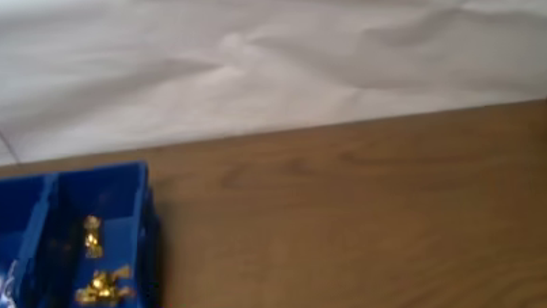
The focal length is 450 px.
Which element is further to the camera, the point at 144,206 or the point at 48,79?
the point at 48,79

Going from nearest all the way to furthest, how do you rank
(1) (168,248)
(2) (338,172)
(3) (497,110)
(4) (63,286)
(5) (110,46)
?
1. (4) (63,286)
2. (1) (168,248)
3. (5) (110,46)
4. (2) (338,172)
5. (3) (497,110)

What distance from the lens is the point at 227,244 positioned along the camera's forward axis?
0.506 m

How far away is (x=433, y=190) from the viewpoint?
1.810 feet

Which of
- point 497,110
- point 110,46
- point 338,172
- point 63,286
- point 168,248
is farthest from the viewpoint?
point 497,110

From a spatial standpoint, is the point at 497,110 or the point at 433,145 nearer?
the point at 433,145

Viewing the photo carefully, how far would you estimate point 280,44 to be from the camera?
574 mm

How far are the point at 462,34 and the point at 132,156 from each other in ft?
1.588

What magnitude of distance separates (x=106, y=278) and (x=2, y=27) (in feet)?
0.972

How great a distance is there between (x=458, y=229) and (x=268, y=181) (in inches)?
9.55

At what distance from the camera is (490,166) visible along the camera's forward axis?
0.582 meters

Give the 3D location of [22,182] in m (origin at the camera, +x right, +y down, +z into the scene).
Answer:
(-0.265, 0.031, 0.490)

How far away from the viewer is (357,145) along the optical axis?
629 millimetres

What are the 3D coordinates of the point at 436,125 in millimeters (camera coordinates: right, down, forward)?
(247, -43, 657)

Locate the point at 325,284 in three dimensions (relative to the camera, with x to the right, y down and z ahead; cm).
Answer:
(5.5, 13.7, 45.6)

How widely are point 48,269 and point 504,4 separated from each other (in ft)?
2.019

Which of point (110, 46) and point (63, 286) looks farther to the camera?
point (110, 46)

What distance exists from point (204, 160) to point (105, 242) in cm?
16.9

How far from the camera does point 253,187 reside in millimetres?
575

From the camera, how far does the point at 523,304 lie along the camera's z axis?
421 mm

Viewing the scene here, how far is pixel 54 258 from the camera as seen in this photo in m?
0.447

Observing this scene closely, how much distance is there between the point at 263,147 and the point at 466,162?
281 millimetres

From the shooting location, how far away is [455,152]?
60.5cm
